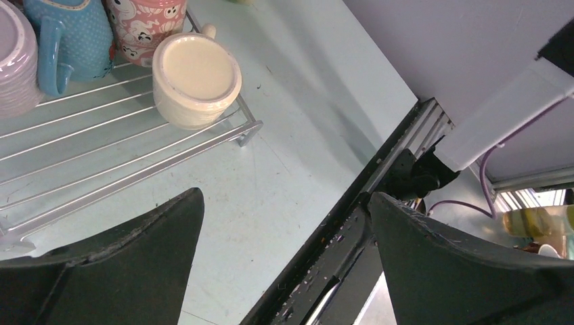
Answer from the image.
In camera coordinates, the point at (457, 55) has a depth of 67.4 cm.
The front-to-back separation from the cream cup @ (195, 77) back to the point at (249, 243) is 10.8 cm.
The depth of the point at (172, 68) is 32.3 cm.
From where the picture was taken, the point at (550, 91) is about 32.9 cm away.
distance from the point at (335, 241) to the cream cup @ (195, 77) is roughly 35.0 cm
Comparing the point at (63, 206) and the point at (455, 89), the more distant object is the point at (455, 89).
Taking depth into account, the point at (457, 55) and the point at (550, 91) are 39.7 cm apart.
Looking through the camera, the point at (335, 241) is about 51.0 cm away.
